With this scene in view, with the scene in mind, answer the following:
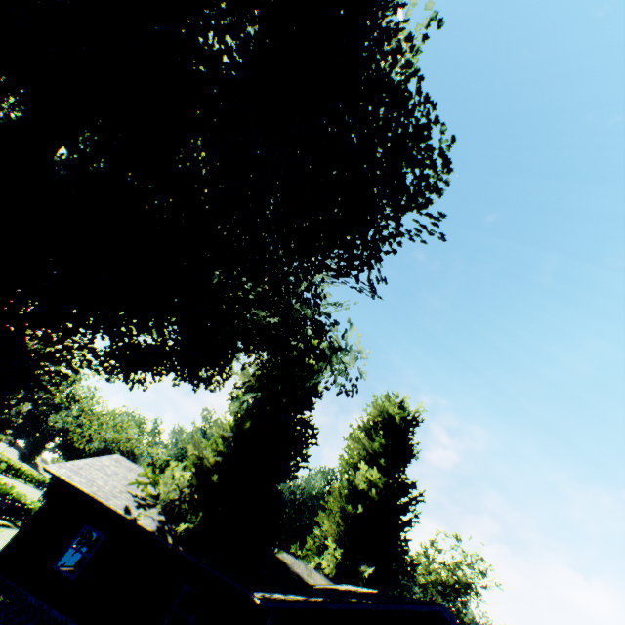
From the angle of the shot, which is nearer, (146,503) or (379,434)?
(146,503)

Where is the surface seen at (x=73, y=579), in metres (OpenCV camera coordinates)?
(-9.53, 10.66, 12.48)

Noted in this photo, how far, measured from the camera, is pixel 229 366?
19.2 meters

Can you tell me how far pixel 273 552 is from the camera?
58.4ft

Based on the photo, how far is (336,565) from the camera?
74.7 ft

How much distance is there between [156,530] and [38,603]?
4.40 metres

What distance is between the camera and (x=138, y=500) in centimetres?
1498

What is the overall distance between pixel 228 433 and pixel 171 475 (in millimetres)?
3516

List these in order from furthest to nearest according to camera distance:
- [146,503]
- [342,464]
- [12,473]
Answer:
[12,473] > [342,464] > [146,503]

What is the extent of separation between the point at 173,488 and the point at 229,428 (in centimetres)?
407

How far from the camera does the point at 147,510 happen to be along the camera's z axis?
14.6 meters

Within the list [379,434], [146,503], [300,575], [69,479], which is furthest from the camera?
[379,434]

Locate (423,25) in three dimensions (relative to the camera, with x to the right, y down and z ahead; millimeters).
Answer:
(4791, -12389, 13508)

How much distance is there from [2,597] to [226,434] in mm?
10907

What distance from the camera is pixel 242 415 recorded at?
70.7 feet

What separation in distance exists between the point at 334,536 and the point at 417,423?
1365cm

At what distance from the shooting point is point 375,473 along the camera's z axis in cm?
2688

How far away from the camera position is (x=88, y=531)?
763 inches

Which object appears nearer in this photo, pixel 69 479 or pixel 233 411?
pixel 69 479

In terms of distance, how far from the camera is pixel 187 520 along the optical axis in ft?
47.8

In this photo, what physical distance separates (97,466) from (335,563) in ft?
56.8

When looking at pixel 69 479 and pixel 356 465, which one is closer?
pixel 69 479

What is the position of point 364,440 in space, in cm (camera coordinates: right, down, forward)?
(536, 1318, 3206)
